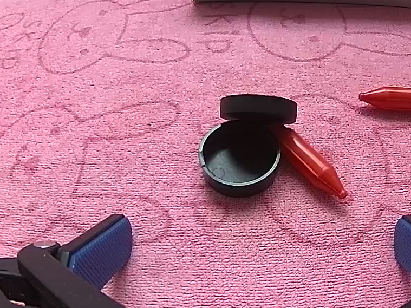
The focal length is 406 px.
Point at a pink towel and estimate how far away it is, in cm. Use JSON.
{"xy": [52, 85], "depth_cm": 21.2}
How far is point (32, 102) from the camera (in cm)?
20.2
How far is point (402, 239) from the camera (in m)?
0.14
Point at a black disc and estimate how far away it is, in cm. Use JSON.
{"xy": [259, 110], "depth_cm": 16.7}
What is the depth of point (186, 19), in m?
0.25
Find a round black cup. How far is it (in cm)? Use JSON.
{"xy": [240, 162], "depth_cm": 16.9}
